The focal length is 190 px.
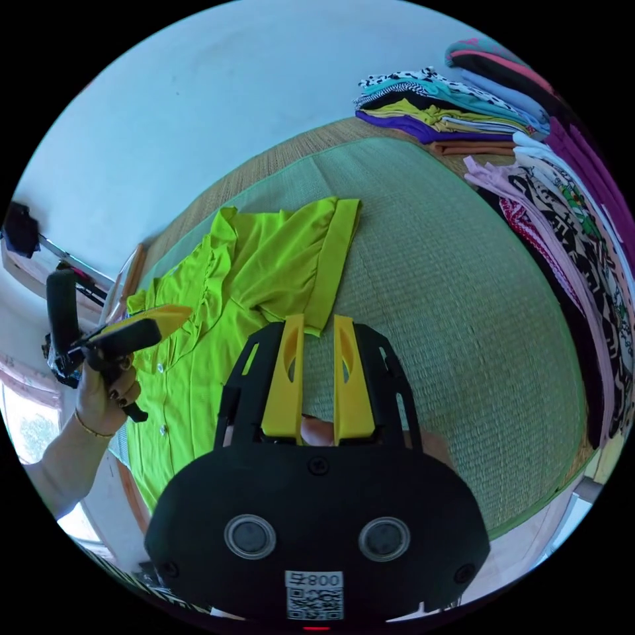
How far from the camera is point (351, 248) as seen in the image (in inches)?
10.97

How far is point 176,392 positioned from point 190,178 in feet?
3.12

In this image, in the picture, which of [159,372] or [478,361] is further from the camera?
[159,372]

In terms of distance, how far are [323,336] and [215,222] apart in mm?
394

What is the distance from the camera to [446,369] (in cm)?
18.7

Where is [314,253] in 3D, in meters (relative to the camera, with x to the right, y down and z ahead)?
(-0.009, -0.117, 0.291)

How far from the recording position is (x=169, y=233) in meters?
0.72

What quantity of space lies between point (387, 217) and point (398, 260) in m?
0.09

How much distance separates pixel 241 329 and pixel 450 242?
35.9cm

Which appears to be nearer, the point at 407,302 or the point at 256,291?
the point at 407,302

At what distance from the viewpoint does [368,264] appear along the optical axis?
0.854ft

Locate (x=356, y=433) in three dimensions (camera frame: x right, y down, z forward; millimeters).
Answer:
(13, 39, 59)

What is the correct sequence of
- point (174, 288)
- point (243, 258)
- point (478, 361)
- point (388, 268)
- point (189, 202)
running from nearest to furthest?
point (478, 361)
point (388, 268)
point (243, 258)
point (174, 288)
point (189, 202)

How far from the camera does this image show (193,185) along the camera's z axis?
634 mm

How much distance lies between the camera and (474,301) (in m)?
0.19

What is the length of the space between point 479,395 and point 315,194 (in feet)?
1.52

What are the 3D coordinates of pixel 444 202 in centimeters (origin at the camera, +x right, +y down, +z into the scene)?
(22.2, -21.7, 24.2)

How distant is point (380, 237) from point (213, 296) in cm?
35.0

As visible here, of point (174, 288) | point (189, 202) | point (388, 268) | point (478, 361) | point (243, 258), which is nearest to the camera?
point (478, 361)

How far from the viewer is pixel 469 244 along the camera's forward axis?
0.692 ft

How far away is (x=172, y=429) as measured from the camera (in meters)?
0.32

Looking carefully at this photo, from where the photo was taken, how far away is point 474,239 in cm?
20.9

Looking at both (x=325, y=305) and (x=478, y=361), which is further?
(x=325, y=305)
